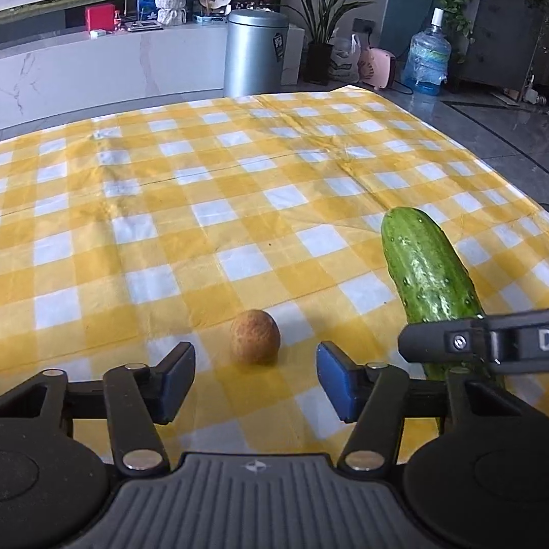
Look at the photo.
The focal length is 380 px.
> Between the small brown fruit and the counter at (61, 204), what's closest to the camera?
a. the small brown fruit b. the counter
a
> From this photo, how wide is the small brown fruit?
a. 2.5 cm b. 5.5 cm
a
